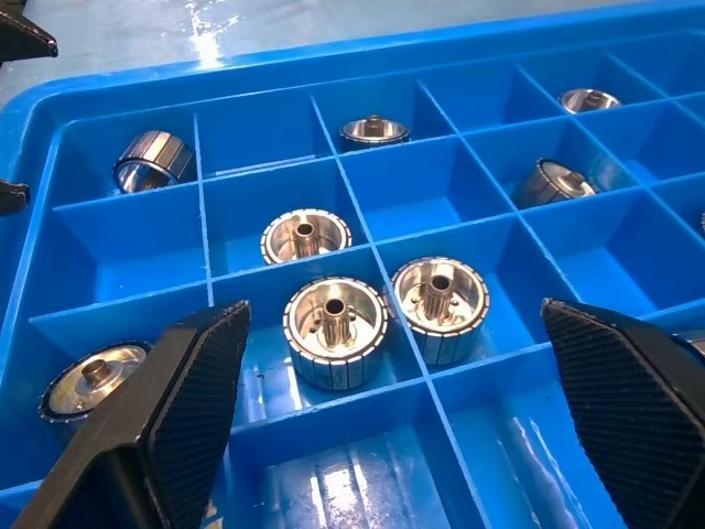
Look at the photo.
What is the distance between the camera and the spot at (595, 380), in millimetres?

Maybe 82 millimetres.

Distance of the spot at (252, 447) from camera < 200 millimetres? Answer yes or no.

Yes

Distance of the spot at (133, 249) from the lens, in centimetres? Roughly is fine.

I'd estimate 18 centimetres.

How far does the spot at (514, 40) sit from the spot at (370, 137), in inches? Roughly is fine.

About 4 inches.

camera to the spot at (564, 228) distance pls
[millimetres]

Its depth is about 175 millimetres.

